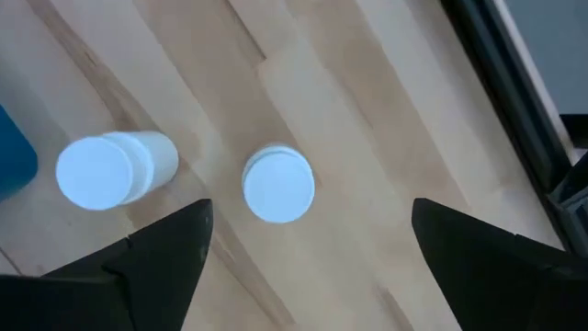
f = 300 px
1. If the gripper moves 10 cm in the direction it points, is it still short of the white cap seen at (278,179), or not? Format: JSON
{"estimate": false}
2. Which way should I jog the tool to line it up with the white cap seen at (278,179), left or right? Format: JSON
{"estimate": "left"}
